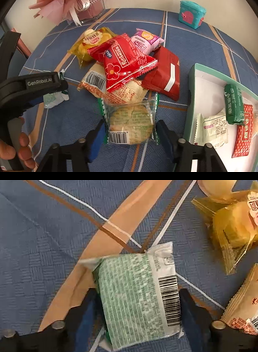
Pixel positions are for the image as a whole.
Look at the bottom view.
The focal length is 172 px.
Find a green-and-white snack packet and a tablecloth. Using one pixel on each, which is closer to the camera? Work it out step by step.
Green-and-white snack packet: at (137, 299), depth ~ 10.3 cm
Tablecloth: at (26, 224), depth ~ 13.1 cm
Comparison: 10.3 < 13.1
Answer: green-and-white snack packet
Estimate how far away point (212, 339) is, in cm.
6.8
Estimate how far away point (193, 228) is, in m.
0.151
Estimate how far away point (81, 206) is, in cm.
14.2
